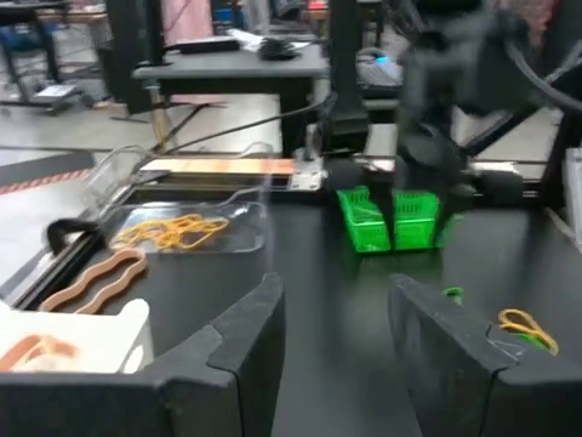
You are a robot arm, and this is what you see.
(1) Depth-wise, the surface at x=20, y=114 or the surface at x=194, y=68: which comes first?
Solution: The surface at x=194, y=68.
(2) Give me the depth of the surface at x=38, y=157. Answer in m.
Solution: 3.122 m.
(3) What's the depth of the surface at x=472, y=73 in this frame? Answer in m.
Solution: 0.281 m.
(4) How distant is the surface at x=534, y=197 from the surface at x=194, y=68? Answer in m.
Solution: 0.806 m.
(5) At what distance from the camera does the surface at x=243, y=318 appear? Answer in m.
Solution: 0.077 m.
